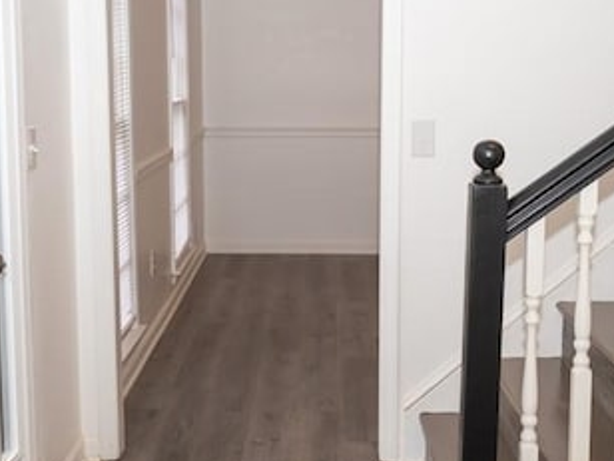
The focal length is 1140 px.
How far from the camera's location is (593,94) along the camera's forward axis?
12.2 ft

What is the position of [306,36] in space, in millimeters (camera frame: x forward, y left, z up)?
(7787, 7, 1320)

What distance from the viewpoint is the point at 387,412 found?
3.92m

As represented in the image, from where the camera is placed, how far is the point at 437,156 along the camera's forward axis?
3759 mm

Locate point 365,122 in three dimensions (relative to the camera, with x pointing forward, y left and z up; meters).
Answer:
(7.84, -0.40, 0.74)

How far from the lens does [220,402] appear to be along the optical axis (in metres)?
4.61

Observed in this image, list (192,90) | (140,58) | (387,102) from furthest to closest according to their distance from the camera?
(192,90), (140,58), (387,102)

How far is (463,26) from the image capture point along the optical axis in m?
3.69

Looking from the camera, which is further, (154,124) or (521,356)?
(154,124)

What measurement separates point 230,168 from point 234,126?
0.96 ft

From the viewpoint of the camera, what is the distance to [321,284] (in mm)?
6902

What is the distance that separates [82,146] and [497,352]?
5.49 ft

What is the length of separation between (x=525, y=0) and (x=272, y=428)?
1.81m

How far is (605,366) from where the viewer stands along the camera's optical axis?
3.19 m

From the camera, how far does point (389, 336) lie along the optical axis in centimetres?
387

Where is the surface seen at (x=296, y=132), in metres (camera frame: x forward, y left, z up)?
(7.89, 0.08, 0.68)

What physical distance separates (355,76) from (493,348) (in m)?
5.30

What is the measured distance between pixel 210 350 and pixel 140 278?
481mm

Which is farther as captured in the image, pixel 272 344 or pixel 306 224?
pixel 306 224

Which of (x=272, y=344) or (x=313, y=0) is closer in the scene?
(x=272, y=344)

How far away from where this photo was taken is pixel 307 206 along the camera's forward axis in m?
7.98

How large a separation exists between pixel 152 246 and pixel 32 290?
2.52m

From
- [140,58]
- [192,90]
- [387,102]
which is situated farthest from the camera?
[192,90]
